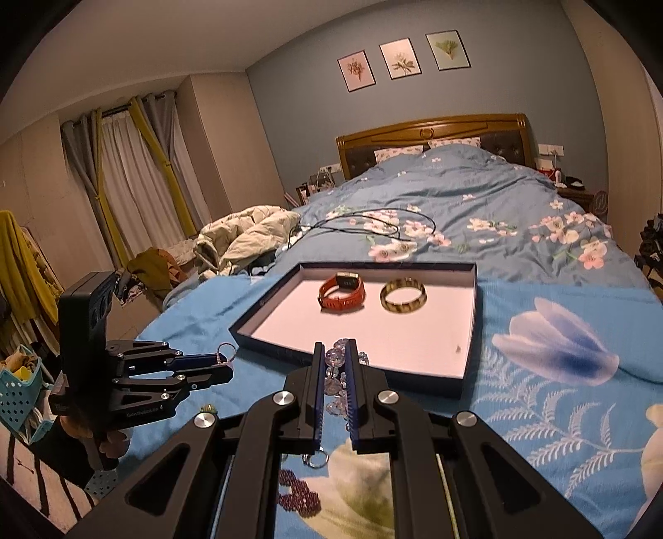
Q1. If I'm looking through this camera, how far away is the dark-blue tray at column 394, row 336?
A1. 281 millimeters

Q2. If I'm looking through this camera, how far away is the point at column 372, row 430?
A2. 65 millimeters

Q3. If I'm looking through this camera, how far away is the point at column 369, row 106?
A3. 1939 millimeters

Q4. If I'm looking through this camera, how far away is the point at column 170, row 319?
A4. 478 millimeters

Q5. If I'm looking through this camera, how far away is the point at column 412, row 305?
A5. 306 millimeters

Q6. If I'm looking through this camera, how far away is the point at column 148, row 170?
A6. 1924 millimeters

